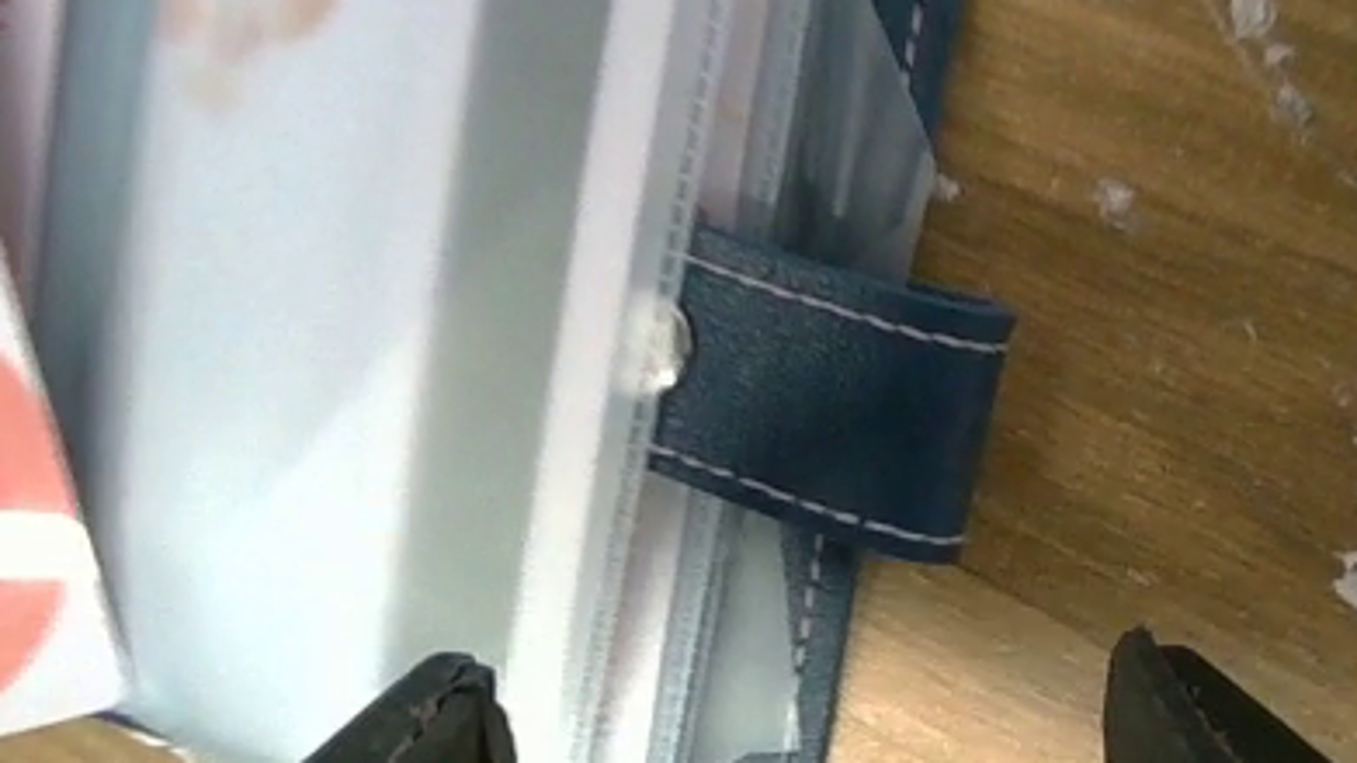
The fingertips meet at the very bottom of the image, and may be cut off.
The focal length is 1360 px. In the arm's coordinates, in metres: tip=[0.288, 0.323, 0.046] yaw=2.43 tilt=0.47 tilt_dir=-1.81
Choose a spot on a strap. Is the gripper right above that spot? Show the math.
Strap: at (834, 414)
Spot straight below the gripper: (888, 597)
Offset right in the image ≈ -0.002 m
Offset up in the image ≈ 0.019 m
Image right, in the arm's axes = (cos(yaw), sin(yaw)) = (cos(2.43), sin(2.43)) = (-0.757, 0.653)
Image up, in the arm's axes = (-sin(yaw), cos(yaw)) = (-0.653, -0.757)
Move = offset right × image right + offset up × image up = -0.002 × (-0.757, 0.653) + 0.019 × (-0.653, -0.757) = (-0.011, -0.016) m
Target = tip + move = (0.288, 0.323) + (-0.011, -0.016) = (0.277, 0.307) m
Length of the move = √((-0.011)² + (-0.016)²) = 0.019 m
Lined up (within 0.02 m)? 0.019 < 0.02, so yes
